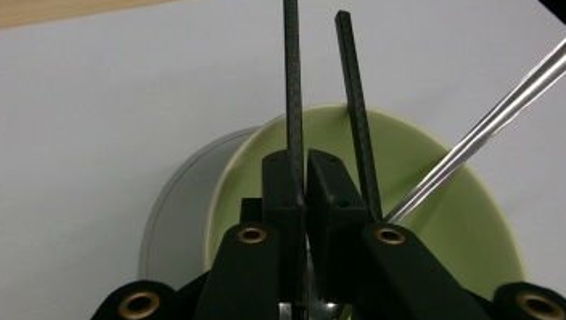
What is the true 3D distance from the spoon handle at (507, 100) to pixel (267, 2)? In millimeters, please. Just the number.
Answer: 194
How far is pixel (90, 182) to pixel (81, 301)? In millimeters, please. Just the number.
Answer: 58
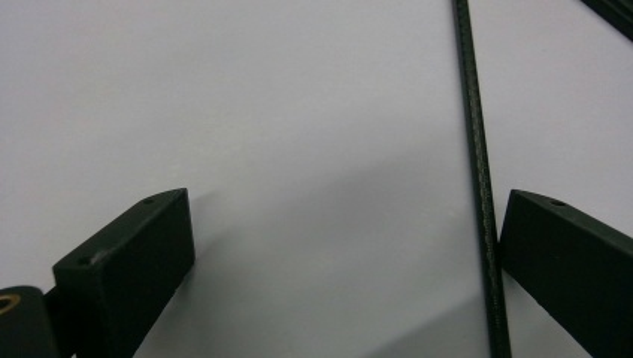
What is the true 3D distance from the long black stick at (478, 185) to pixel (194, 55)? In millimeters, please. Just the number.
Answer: 122
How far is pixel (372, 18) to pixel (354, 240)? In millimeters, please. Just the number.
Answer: 98
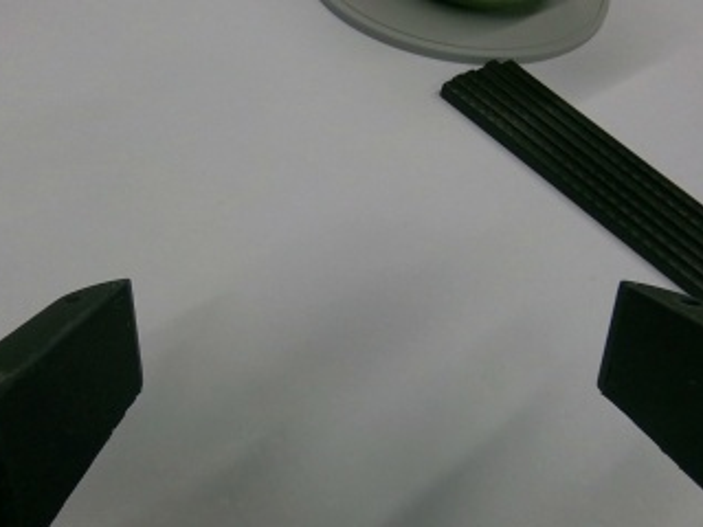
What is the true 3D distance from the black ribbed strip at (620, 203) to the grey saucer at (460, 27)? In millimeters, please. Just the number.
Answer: 110
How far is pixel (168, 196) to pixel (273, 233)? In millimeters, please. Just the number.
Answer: 40
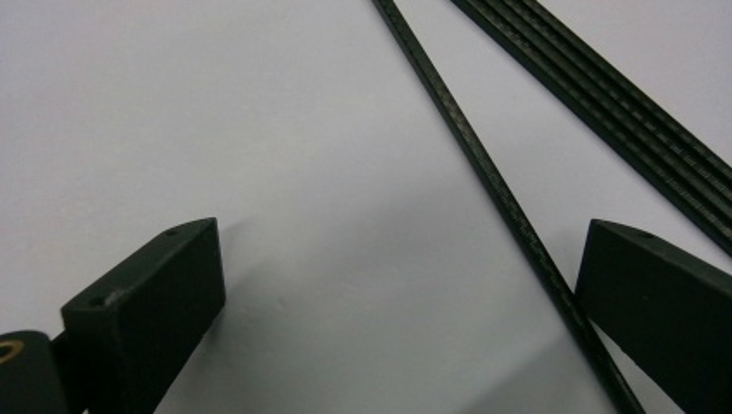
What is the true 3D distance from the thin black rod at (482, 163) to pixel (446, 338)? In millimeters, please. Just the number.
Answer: 53
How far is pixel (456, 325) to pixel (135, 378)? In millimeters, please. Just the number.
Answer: 71
